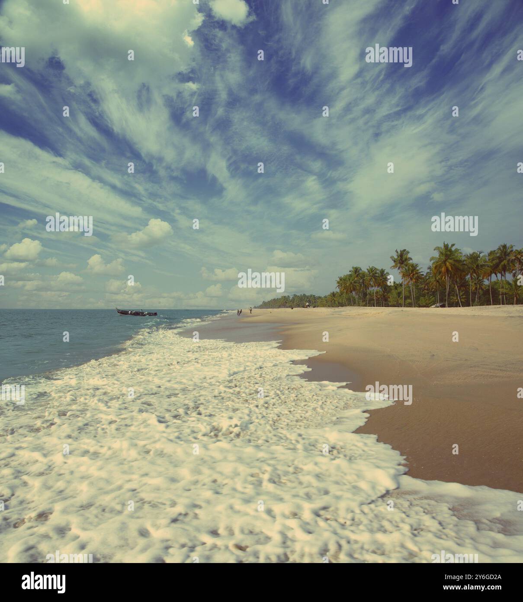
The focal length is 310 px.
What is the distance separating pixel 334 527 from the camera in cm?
401

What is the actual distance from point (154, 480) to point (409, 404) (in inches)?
281

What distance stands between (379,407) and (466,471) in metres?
3.60

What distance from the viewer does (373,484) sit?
5027mm

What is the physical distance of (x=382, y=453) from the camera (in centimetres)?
613

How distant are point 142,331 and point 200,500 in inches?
1665

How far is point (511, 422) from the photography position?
712 cm

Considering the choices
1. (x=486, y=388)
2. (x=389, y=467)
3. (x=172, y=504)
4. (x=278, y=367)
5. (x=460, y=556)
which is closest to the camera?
(x=460, y=556)

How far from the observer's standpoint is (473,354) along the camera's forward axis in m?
14.4

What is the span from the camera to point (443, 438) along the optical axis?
6.56 meters

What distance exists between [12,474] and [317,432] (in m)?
6.20

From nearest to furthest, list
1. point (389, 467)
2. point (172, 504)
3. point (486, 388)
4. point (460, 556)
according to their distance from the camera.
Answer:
point (460, 556) < point (172, 504) < point (389, 467) < point (486, 388)

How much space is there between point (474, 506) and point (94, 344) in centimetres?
3137

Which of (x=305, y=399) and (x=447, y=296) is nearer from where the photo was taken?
(x=305, y=399)

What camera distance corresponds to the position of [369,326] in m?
28.8

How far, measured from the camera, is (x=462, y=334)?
65.3 feet

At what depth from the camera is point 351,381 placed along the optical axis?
12.0 m

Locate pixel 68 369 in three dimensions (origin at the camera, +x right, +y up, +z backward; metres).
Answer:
(-10.61, -3.75, -16.78)

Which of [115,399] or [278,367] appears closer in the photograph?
[115,399]

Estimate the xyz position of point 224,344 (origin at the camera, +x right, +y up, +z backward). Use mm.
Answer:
(-3141, -3634, -25766)

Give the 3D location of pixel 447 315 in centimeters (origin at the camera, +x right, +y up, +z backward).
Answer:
(2333, -188, -3838)

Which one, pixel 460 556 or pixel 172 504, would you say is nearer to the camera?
pixel 460 556

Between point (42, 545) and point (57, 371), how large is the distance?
1490 cm
